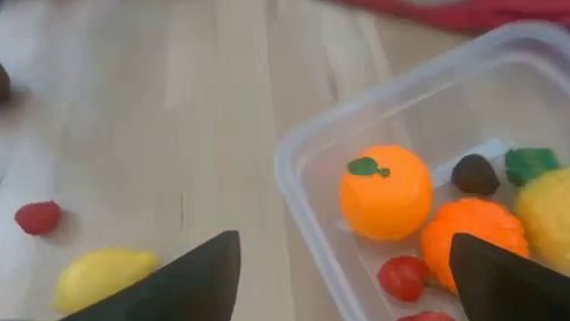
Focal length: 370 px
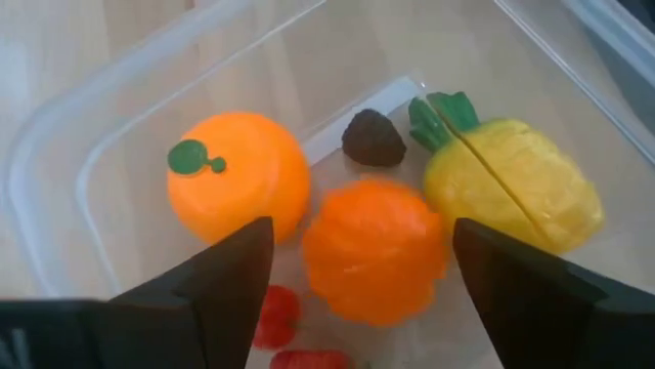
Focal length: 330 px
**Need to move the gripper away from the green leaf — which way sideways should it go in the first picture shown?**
Left.

